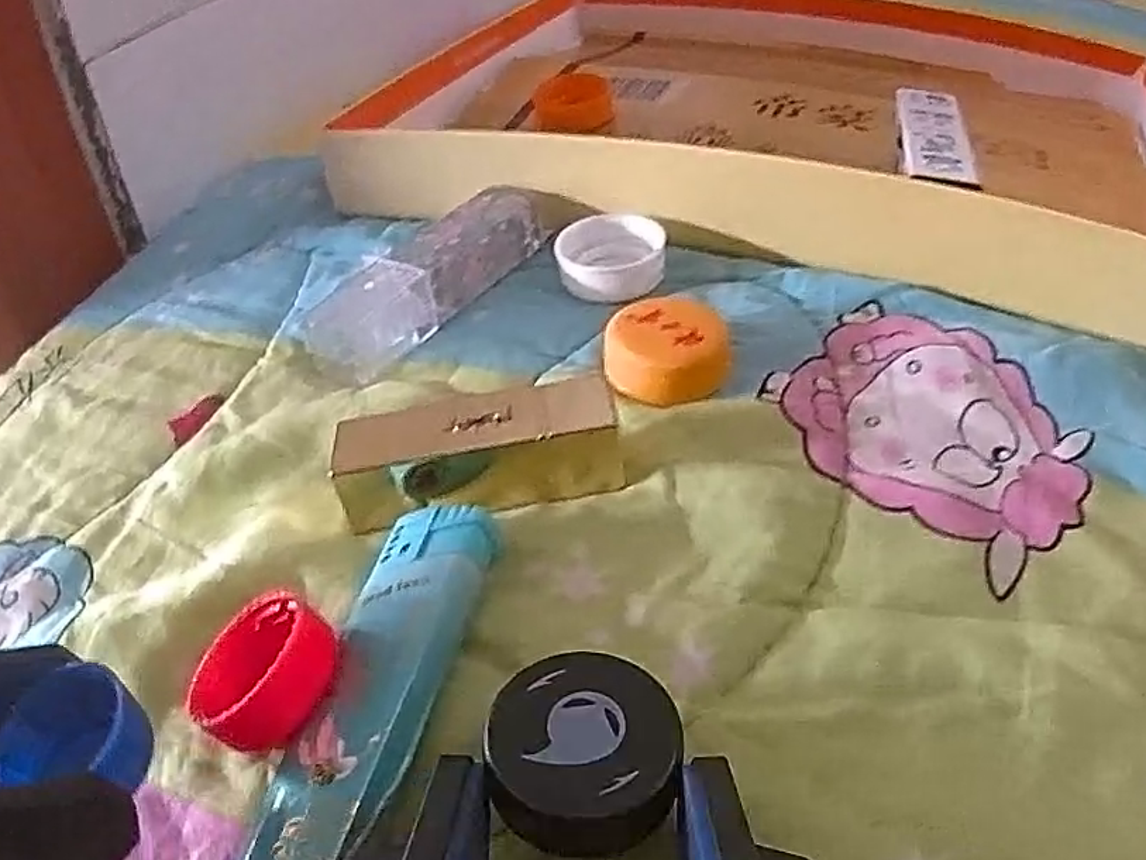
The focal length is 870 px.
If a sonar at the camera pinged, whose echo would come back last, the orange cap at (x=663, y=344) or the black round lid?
the orange cap
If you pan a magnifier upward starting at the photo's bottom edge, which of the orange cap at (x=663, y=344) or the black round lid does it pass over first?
the black round lid
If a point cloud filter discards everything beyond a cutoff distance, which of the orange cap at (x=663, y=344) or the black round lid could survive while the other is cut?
the black round lid
